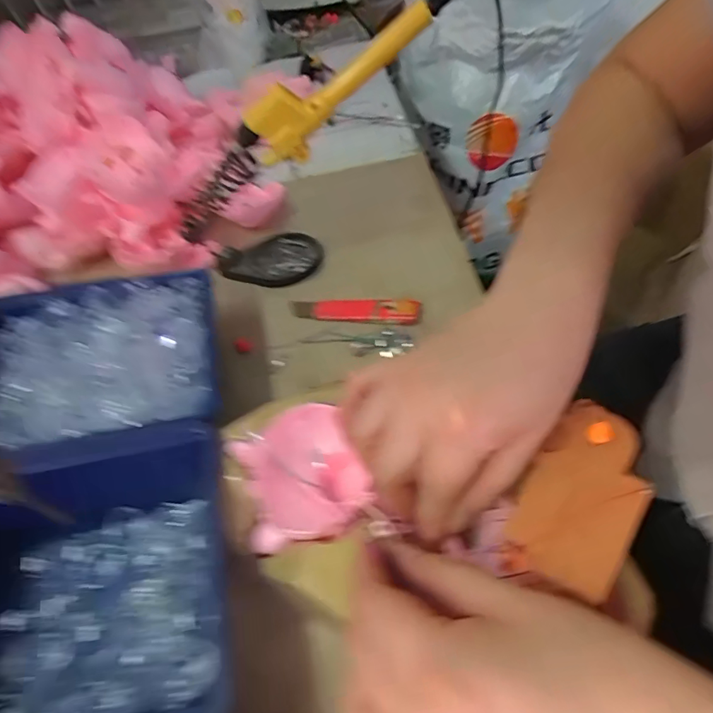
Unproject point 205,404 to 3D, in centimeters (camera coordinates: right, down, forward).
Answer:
(-10.0, 3.1, 31.4)

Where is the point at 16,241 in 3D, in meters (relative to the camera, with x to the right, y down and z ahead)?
(-0.341, -0.115, 0.476)

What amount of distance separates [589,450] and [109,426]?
0.258 m

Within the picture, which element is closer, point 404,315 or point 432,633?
point 432,633

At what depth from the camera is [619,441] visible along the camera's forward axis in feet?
0.730

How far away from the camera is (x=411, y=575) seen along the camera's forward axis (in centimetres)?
18.3

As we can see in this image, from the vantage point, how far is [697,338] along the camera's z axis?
25.2cm

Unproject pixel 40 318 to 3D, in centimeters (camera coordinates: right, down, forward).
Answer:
(-22.2, -2.7, 33.4)

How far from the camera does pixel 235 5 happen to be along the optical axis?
73.7cm

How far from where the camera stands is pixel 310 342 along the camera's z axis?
1.223 ft

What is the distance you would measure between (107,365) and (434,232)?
300 mm

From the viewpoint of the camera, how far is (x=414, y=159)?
0.526 metres

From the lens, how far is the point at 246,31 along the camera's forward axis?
743 millimetres

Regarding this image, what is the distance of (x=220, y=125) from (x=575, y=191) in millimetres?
487

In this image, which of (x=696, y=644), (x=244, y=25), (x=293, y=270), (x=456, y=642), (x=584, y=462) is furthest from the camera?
(x=244, y=25)

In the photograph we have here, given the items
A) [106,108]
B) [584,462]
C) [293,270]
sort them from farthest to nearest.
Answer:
[106,108]
[293,270]
[584,462]

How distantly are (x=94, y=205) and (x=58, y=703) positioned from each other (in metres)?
0.384

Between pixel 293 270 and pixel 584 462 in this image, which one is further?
pixel 293 270

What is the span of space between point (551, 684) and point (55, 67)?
64.4 cm

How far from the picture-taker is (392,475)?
0.699 ft

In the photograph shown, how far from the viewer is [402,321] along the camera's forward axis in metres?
0.368

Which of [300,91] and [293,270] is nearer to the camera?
[293,270]

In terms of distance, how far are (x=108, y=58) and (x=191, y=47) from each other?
1.567 feet
